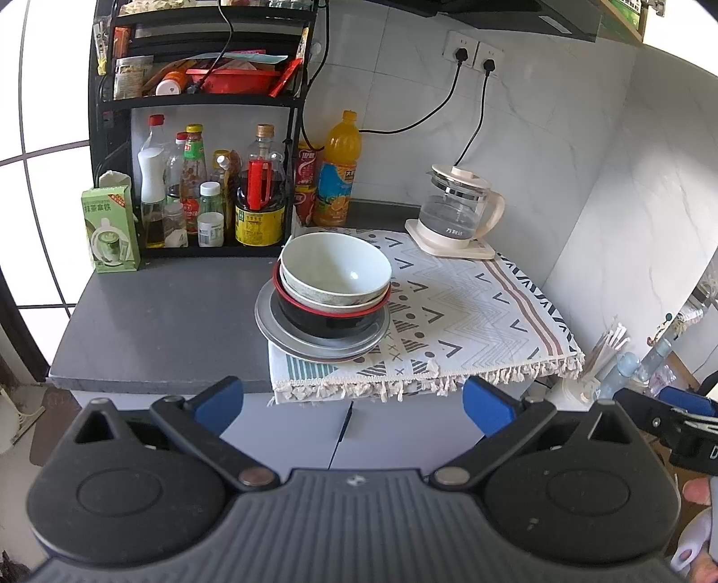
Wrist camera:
Q1. What is the distance between the spot at (566, 215) and the spot at (111, 73), measured point to point (mm)? Reply in plain English.
A1. Best guess: 1452 mm.

Q2. Quick one: the spot at (316, 408) nearer the lens than the spot at (560, 284)?
A2. yep

Q3. Find the depth of the spot at (337, 367). Give it in mm. Reply in plain English.
A3. About 468 mm.

Q4. Ranking the spot at (111, 73) and the spot at (511, 205) by distance from the camera, which comes out farther? Reply in plain English.
A4. I'd go with the spot at (511, 205).

